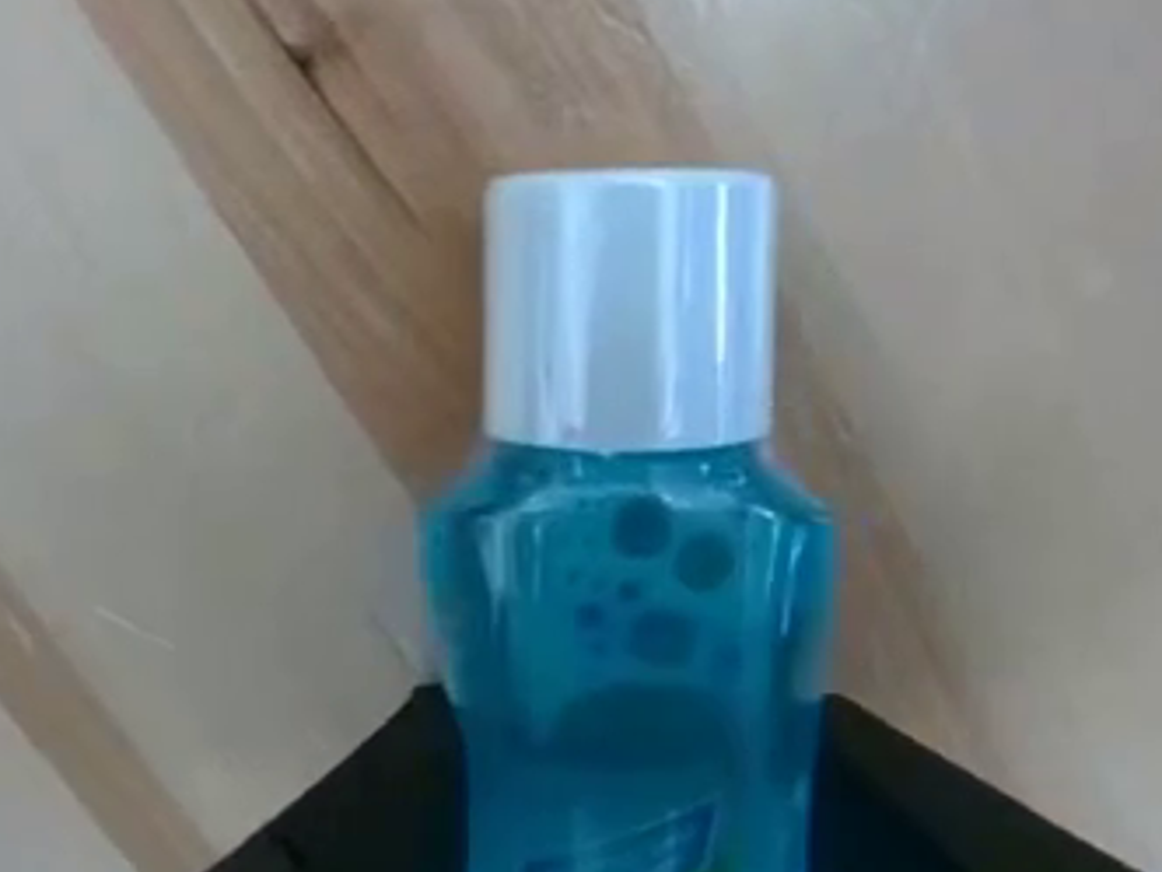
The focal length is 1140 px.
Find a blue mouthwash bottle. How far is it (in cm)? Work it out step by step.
Location: (624, 681)
Edges: (442, 668), (824, 668)
Size in pixels = 824 - 442 = 382 px
Actual size ≈ 3.1 cm
Depth = focal length * actual size / size in pixels = 1140 * 3.1 / 382 = 9.3 cm
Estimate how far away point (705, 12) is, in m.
0.092
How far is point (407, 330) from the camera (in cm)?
9.7
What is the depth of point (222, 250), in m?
0.094
